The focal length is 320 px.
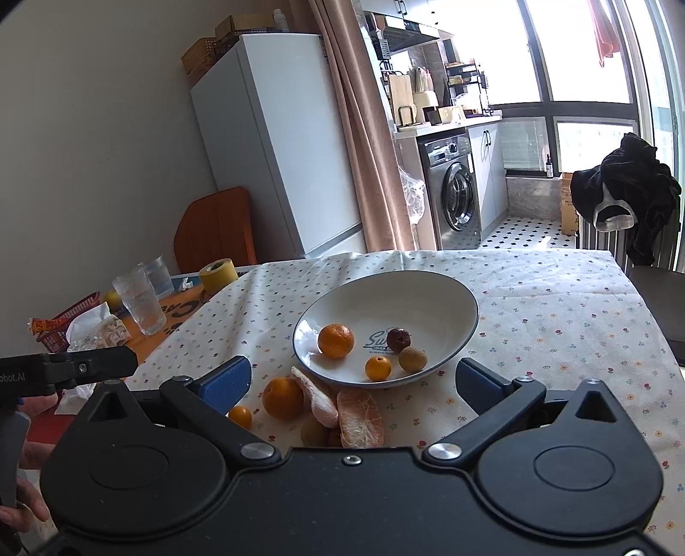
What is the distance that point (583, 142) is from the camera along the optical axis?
75.51 inches

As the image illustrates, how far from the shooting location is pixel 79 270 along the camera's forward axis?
97.9 cm

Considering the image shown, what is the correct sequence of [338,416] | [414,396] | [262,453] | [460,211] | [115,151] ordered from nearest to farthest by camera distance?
1. [262,453]
2. [338,416]
3. [414,396]
4. [115,151]
5. [460,211]

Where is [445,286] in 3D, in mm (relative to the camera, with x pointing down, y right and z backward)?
(4, 117, -384)

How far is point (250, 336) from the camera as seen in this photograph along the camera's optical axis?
434mm

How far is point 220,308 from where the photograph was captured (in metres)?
0.547

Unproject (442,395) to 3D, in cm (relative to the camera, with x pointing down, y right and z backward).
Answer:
(10.5, 8.5, -27.9)

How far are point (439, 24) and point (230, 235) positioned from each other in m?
2.236

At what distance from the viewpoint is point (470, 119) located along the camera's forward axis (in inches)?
73.93

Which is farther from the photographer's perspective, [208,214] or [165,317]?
[208,214]

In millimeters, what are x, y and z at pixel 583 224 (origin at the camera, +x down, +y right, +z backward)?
(-231, 906, -987)

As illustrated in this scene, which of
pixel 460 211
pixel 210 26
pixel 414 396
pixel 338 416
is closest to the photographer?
pixel 338 416

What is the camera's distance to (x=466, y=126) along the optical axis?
1.879 m

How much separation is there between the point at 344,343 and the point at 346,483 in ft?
0.970

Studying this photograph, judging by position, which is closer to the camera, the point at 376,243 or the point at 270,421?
the point at 270,421

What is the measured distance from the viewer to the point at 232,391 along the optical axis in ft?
0.353

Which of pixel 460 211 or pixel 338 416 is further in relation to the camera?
pixel 460 211

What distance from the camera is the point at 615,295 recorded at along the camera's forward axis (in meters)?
0.311

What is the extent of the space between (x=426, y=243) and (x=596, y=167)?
1000 millimetres

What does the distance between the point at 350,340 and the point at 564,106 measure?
106.78 inches

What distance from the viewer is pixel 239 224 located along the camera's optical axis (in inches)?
45.74

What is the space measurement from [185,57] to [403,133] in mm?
1185

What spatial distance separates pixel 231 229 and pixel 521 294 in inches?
42.93
